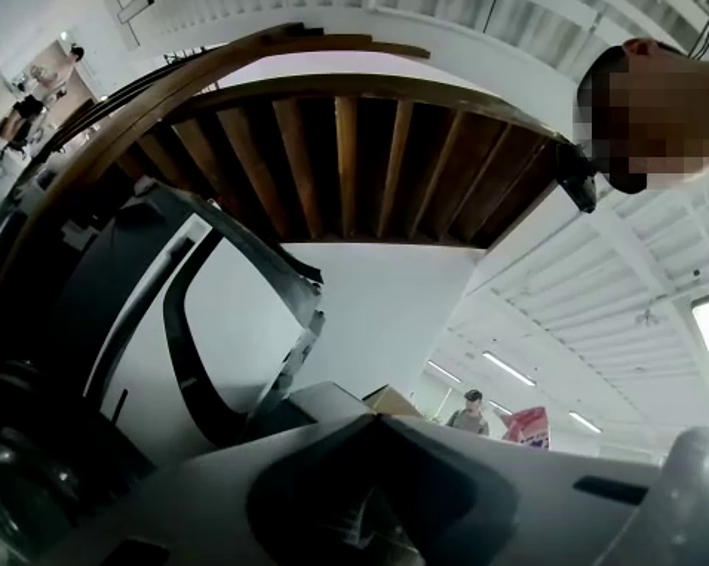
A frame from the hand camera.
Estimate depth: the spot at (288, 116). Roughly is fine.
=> 95 cm
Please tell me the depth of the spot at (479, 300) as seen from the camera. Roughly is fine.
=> 271 cm
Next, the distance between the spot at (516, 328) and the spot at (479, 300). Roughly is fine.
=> 69 cm
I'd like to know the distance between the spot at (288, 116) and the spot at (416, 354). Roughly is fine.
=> 175 cm
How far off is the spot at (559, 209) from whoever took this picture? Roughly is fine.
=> 106 cm
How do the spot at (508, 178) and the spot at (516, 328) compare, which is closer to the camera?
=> the spot at (508, 178)
